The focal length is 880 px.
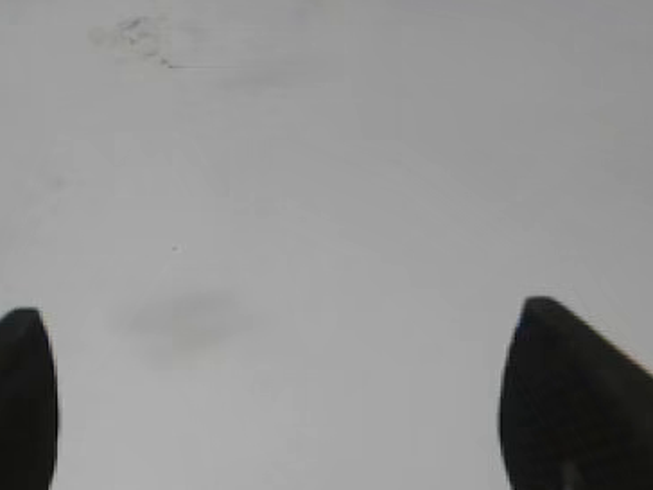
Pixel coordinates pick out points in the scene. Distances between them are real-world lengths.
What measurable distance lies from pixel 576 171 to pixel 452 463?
155 mm

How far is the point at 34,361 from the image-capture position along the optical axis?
0.107 metres

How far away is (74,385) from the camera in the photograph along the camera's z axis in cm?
36.1

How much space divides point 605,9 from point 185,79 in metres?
0.229

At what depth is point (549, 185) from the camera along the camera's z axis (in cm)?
41.0

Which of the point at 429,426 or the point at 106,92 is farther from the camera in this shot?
the point at 106,92

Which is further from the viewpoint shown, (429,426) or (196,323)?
(196,323)

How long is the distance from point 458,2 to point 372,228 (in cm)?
16.2

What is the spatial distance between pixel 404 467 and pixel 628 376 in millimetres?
246

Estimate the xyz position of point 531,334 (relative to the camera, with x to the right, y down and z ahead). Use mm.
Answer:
(26, 11, 113)

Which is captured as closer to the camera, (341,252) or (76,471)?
(76,471)

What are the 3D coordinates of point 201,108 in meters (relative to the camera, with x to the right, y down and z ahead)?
(-0.064, -0.070, 0.447)

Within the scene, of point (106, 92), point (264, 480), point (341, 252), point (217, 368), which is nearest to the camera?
point (264, 480)

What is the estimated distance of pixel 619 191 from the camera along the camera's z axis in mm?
407

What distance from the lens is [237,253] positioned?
0.394 m

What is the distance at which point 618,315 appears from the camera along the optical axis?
0.371 m

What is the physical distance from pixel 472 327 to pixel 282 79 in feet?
0.559

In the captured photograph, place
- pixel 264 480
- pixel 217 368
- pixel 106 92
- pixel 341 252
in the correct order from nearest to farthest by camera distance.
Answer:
pixel 264 480
pixel 217 368
pixel 341 252
pixel 106 92

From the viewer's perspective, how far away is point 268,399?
0.355 m

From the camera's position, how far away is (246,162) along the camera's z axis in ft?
1.394

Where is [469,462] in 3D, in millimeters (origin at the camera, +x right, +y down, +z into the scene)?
(53, 81, 339)

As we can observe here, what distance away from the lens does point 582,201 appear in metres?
0.404

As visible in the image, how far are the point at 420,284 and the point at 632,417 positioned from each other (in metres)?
0.290
